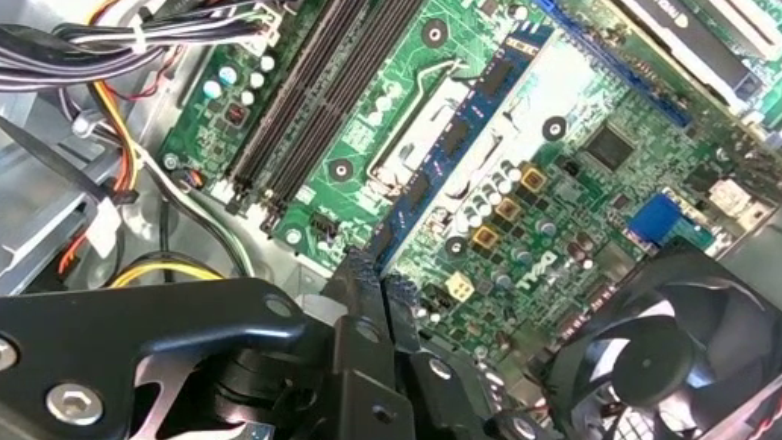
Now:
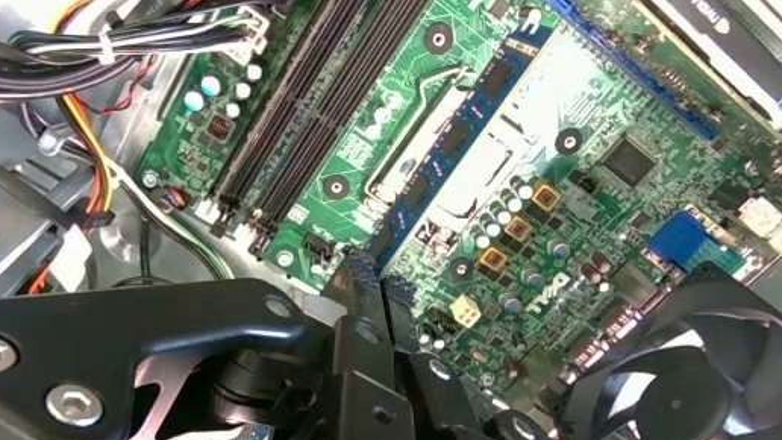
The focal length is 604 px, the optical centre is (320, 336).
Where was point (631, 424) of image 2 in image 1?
[609, 386]
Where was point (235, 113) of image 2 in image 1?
[250, 100]
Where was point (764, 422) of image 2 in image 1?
[722, 374]
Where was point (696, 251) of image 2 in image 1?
[670, 229]
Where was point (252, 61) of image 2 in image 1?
[265, 53]
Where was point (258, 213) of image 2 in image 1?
[269, 193]
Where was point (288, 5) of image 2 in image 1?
[299, 2]
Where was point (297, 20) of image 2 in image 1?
[307, 16]
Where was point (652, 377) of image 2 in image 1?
[627, 341]
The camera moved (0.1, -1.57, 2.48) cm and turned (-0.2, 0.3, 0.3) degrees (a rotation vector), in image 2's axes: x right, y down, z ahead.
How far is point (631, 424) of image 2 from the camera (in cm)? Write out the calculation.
In image 1: (609, 386)
Lens distortion: small
With the camera's turn undone = (609, 386) rotated by (0.2, -0.3, -0.3) degrees = (605, 382)
Parallax in y = 382 - 424 = -42 px
Pixels from centre = 382 - 336 = 46 px
Depth = (focal length × move down - pixels from centre × move ahead) / parallax = (604 × (-1.57) - 46 × 2.48) / (-42) = (-948.28 - 114.08) / (-42) = -1062.36 / (-42) = 25.3 cm
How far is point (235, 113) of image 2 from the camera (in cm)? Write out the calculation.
In image 1: (250, 100)
Lens distortion: small
With the camera's turn undone = (250, 100) rotated by (0.2, -0.3, -0.3) degrees = (245, 98)
Parallax in y = 98 - 113 = -15 px
Pixels from centre = 98 - 336 = -238 px
Depth = (focal length × move down - pixels from centre × move ahead) / parallax = (604 × (-1.57) - (-238) × 2.48) / (-15) = (-948.28 - (-590.24)) / (-15) = -358.04 / (-15) = 23.9 cm
